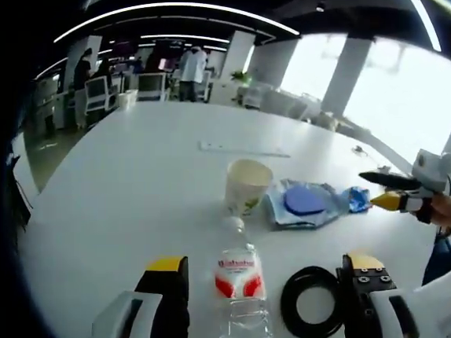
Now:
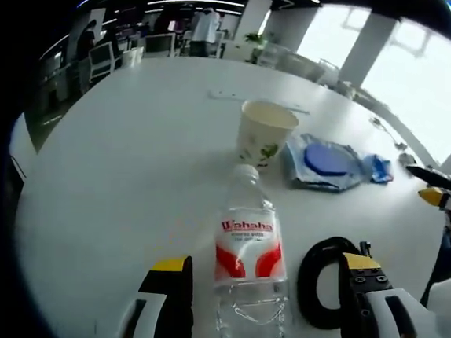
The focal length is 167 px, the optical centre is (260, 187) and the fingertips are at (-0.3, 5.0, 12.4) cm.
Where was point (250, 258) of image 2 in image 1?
[239, 284]
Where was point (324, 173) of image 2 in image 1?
[301, 213]
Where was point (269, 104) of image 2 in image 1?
[250, 163]
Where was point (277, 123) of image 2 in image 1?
[256, 181]
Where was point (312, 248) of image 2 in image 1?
[292, 276]
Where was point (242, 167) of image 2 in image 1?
[229, 220]
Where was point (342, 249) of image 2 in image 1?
[319, 276]
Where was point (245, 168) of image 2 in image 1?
[232, 220]
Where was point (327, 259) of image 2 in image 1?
[305, 284]
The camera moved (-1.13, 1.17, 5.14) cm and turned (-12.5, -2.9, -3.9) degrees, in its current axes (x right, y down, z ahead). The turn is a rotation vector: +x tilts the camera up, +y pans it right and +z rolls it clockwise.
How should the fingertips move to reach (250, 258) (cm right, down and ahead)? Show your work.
Same point in image 1: (239, 284)
Lens distortion: too large to triangulate
Depth by eye ≈ 9.9 cm
Right of the camera ≈ -0.6 cm
Down from the camera ≈ 4.5 cm
Offset = (right, down, depth) - fingertips = (-0.6, 4.5, 9.9) - (-0.3, 5.0, 12.4) = (-0.3, -0.5, -2.5) cm
Between the fingers? maybe
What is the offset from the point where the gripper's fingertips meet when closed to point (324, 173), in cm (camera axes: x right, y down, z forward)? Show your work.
Same point in image 1: (301, 213)
Lens distortion: too large to triangulate
Depth by eye ≈ 26.2 cm
Right of the camera ≈ 10.5 cm
Down from the camera ≈ -2.3 cm
Offset = (right, down, depth) - fingertips = (10.5, -2.3, 26.2) - (-0.3, 5.0, 12.4) = (10.8, -7.3, 13.8) cm
Between the fingers? no
